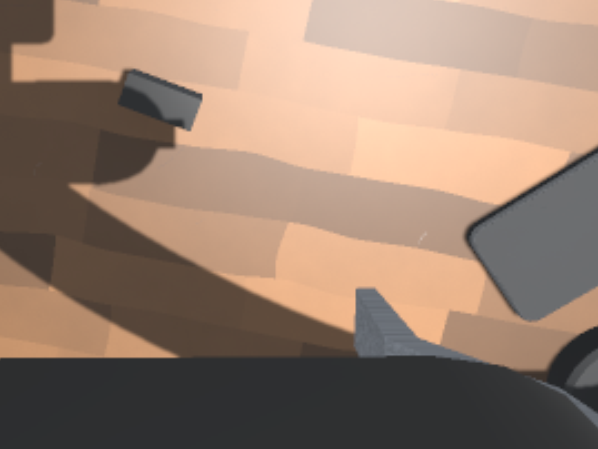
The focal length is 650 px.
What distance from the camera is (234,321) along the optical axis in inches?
16.54

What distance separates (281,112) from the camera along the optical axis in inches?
14.94

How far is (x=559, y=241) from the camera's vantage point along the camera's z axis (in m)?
0.42

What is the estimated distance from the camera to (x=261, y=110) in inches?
14.86

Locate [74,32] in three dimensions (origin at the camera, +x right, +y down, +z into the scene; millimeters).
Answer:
(-129, -109, 347)

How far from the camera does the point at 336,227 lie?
408 mm

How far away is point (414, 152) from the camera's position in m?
0.40

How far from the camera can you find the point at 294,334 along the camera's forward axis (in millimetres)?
428

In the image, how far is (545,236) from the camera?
416 millimetres

